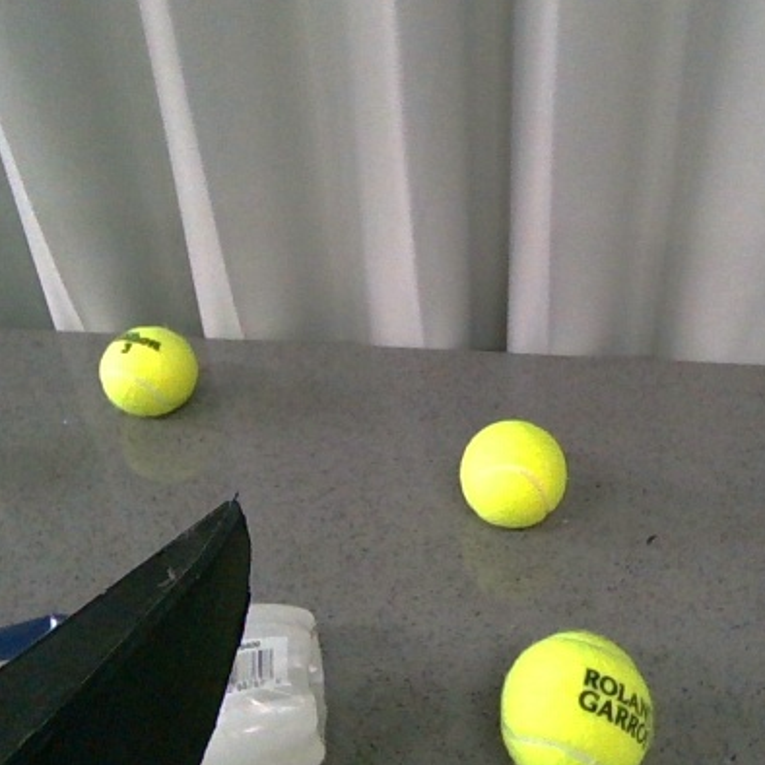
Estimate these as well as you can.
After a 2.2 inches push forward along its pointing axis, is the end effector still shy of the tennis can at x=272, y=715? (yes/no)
Yes
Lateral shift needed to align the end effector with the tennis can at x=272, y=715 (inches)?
left by 4.1
